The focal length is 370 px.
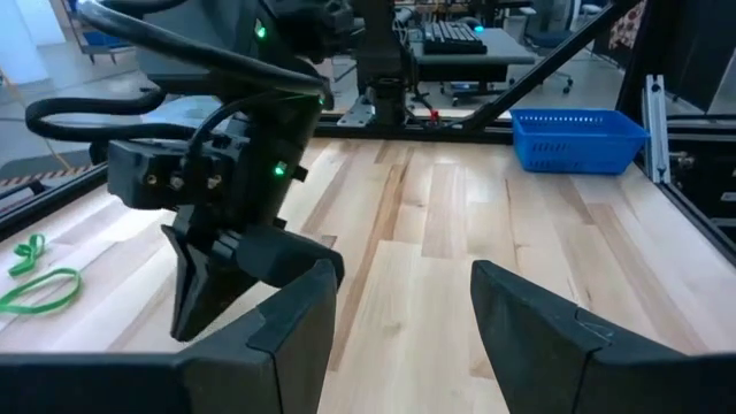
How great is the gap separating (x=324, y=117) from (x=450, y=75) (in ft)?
1.302

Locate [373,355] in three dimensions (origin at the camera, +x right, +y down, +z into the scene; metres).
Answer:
(0.001, 0.102, 0.262)

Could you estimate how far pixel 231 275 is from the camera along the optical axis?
0.837ft

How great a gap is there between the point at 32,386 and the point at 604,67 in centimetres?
465.1

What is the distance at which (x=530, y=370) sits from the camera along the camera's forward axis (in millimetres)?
74

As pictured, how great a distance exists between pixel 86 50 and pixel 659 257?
663.5 cm

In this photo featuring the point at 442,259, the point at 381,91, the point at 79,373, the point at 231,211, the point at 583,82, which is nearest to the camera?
the point at 79,373

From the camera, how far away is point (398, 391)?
23.7 cm

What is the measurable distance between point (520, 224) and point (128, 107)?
35.6 cm

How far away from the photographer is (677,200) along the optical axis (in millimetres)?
425

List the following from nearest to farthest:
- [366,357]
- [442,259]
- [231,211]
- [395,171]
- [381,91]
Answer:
[231,211]
[366,357]
[442,259]
[395,171]
[381,91]

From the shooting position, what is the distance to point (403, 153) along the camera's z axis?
56.6cm

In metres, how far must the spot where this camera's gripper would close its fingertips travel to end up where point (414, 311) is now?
0.197

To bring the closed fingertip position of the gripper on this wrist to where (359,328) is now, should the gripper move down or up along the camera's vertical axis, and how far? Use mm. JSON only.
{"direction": "down", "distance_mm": 70}

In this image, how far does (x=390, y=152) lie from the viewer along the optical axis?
22.52 inches

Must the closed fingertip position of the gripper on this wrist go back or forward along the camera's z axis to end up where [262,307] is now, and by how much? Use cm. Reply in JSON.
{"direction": "back", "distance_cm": 3.4}

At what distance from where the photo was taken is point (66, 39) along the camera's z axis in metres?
4.791

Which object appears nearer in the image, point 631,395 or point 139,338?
point 631,395

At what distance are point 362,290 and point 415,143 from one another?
1.122 feet

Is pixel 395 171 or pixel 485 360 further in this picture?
pixel 395 171

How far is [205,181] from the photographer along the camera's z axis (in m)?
0.216

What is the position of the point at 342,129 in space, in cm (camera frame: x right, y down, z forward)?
(-4.9, -13.6, 62.7)

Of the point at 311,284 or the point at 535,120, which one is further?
the point at 535,120

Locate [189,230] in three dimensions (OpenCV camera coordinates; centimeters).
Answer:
(-12.1, 1.3, 24.7)

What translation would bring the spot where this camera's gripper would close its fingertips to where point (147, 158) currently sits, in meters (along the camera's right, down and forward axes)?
(-0.123, -0.046, 0.078)

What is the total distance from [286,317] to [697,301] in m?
0.356

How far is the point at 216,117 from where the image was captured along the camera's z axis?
0.212 m
